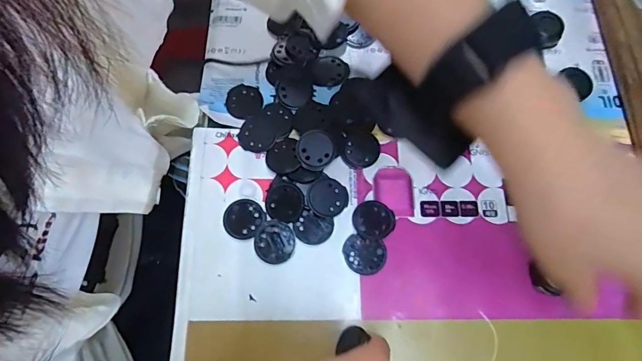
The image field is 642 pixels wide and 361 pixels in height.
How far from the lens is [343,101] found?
12.61 inches

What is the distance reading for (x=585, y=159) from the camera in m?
0.163

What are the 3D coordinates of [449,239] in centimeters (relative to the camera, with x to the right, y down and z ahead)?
(9.4, 4.3, 29.3)

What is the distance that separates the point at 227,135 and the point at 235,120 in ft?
0.045

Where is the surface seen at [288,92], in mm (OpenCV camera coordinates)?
(-27, -71, 324)

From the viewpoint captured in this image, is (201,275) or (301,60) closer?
(201,275)

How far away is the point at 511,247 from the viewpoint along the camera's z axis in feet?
0.958

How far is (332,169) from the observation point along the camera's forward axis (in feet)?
0.988

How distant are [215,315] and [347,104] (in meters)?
0.184

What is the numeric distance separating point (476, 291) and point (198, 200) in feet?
0.691

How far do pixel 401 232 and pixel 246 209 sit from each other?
115mm

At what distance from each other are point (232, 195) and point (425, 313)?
16.1cm

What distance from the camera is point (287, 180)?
0.301 m

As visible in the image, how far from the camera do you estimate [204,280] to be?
0.282 meters

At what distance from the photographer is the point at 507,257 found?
0.950ft

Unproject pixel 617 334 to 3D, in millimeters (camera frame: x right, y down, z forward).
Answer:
(204, 106, 276)

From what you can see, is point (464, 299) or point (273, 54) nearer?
point (464, 299)

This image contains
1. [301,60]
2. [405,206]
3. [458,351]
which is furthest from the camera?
[301,60]

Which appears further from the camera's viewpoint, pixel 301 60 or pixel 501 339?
pixel 301 60

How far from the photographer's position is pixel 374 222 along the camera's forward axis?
0.965 ft

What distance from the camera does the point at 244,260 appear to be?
0.935 ft

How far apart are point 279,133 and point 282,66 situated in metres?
0.060

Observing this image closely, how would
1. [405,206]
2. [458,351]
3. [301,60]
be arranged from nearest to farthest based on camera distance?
[458,351] < [405,206] < [301,60]
